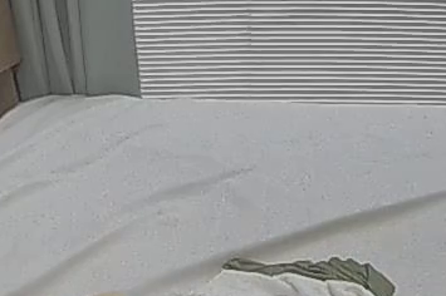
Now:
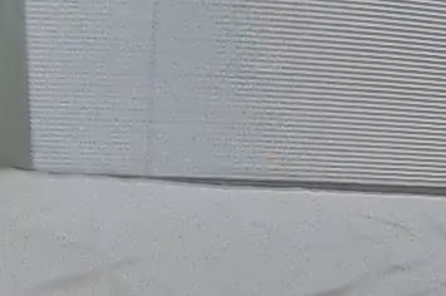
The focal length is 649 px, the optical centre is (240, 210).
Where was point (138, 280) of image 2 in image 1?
[252, 186]
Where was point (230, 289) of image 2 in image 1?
[344, 192]
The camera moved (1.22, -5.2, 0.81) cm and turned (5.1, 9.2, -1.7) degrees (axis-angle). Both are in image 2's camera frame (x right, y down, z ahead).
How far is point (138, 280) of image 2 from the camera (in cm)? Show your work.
Same point in image 1: (252, 186)
Lens distortion: small
Without the rotation = (252, 186) rotated by (-5.1, -9.2, 1.7) degrees = (147, 243)
Shift in y = 243 - 280 = -37 px
Pixels from centre = 243 - 210 = 33 px
Depth = (focal length * move down - pixels from centre * move ahead) / shift = (649 * (-5.2) - 33 * 0.81) / (-37) = (-3374.8 - 26.73) / (-37) = -3401.53 / (-37) = 91.9 cm
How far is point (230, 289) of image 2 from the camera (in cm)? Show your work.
Same point in image 1: (344, 192)
Lens distortion: small
Without the rotation = (344, 192) rotated by (-5.1, -9.2, 1.7) degrees = (239, 251)
Shift in y = 251 - 289 = -38 px
Pixels from centre = 251 - 210 = 41 px
Depth = (focal length * move down - pixels from centre * move ahead) / shift = (649 * (-5.2) - 41 * 0.81) / (-38) = (-3374.8 - 33.21) / (-38) = -3408.01 / (-38) = 89.7 cm
